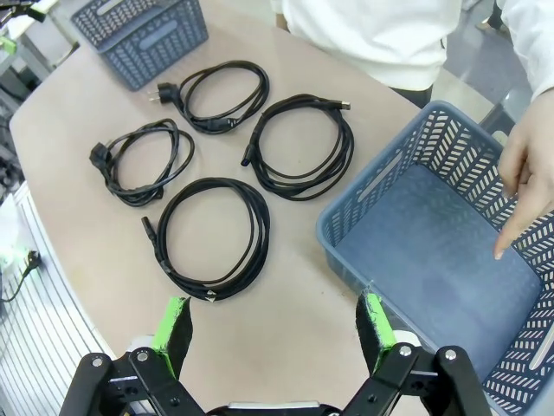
Input: Compare the surface at 138,69 with the surface at 525,190: which one is closer to the camera?
a: the surface at 138,69
b: the surface at 525,190
Output: b
Input: Does the surface at 476,344 appear closer to the camera than the surface at 50,200 in this picture?
a: Yes
b: No
Output: a
Input: Between the surface at 138,69 and the surface at 349,12, what's the distance?
a: 44.1 inches
b: 15.5 inches
c: 26.2 inches
d: 74.5 inches
Output: b
Input: What distance is the surface at 350,142 from the camera at?
a: 4.9 inches
b: 9.0 inches
c: 31.4 inches
d: 16.9 inches
Output: d
